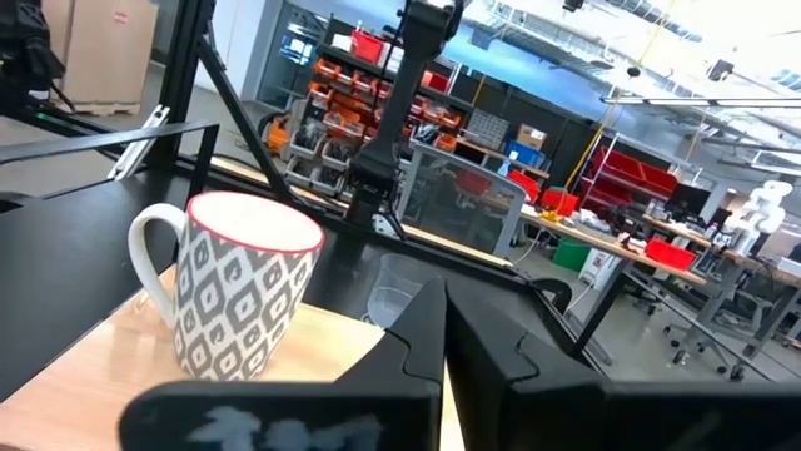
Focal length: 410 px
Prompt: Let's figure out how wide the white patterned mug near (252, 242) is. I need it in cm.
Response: Around 10.6 cm, I'd say.

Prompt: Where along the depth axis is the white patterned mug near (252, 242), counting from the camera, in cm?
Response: Its depth is about 22.3 cm.

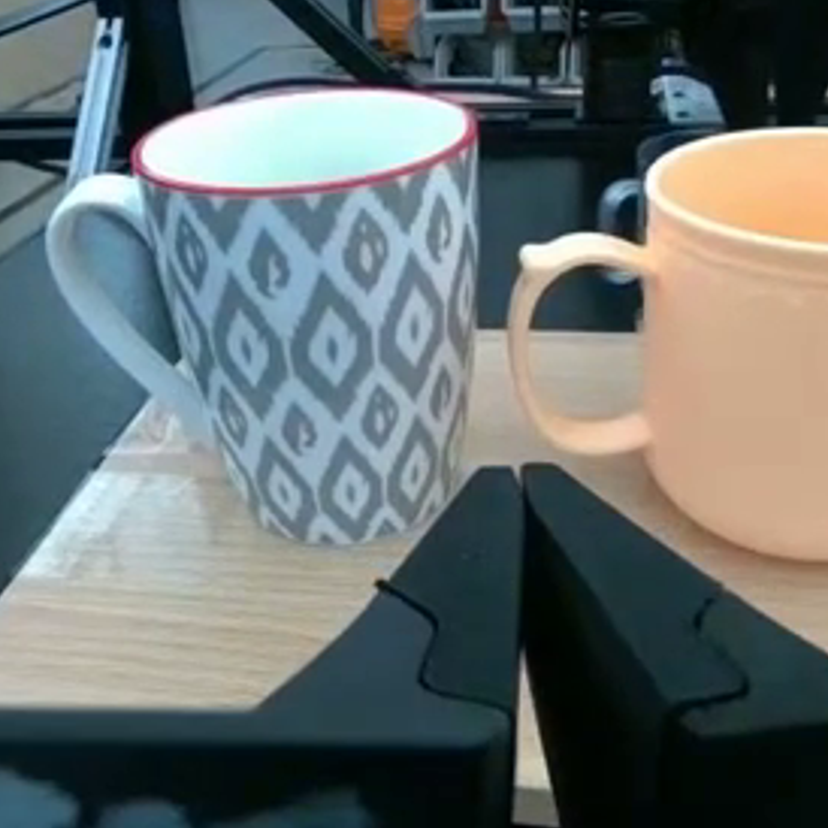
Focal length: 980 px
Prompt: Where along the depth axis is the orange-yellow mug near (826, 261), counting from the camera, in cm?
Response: Its depth is about 19.5 cm.

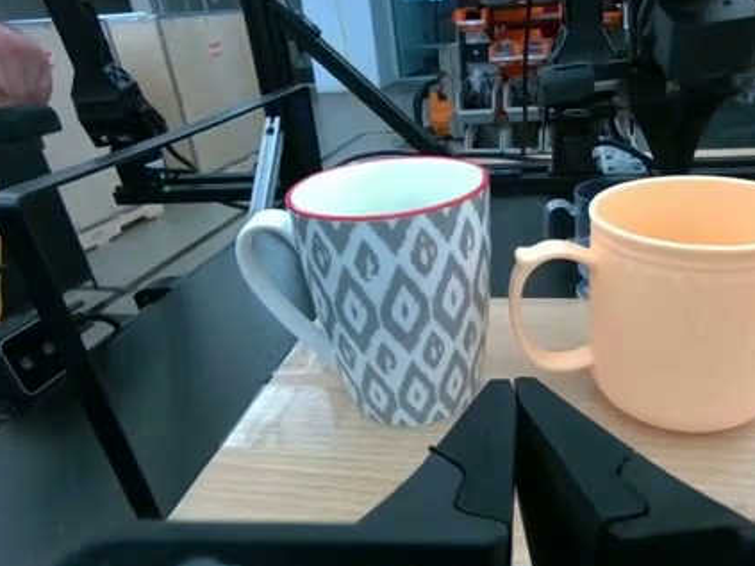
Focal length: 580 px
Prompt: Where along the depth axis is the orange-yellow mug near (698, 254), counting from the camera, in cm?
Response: Its depth is about 19.4 cm.

